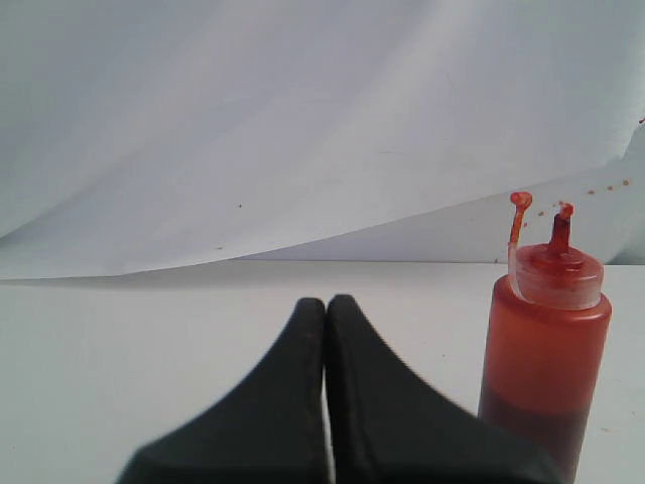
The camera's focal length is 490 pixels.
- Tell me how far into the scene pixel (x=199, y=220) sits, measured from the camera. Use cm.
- Roughly 63.4 centimeters.
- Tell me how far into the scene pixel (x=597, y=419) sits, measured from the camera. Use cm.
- Roughly 41.4 centimeters.
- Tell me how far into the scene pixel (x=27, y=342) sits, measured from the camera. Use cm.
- Roughly 52.0 centimeters.
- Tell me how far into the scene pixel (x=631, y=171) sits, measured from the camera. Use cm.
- Roughly 64.9 centimeters.
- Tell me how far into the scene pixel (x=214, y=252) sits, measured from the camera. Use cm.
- Roughly 64.2 centimeters.
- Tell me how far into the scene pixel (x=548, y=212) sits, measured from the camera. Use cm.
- Roughly 67.2 centimeters.
